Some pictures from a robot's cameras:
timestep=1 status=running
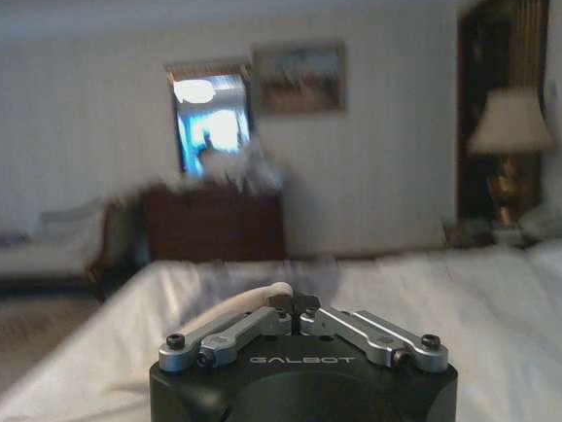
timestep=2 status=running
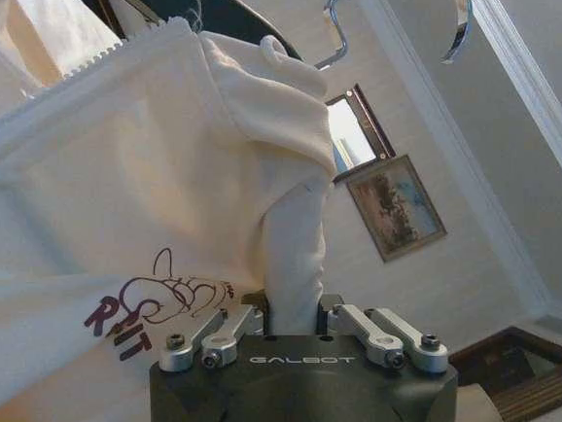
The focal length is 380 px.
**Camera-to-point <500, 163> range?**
about 312 cm

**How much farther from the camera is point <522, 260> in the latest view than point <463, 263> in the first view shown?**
196 cm

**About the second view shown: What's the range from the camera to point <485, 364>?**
about 319 cm

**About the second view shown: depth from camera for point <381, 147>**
about 350 cm

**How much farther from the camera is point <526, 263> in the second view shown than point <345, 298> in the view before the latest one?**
207 cm

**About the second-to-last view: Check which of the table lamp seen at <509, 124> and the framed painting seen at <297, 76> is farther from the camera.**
the framed painting

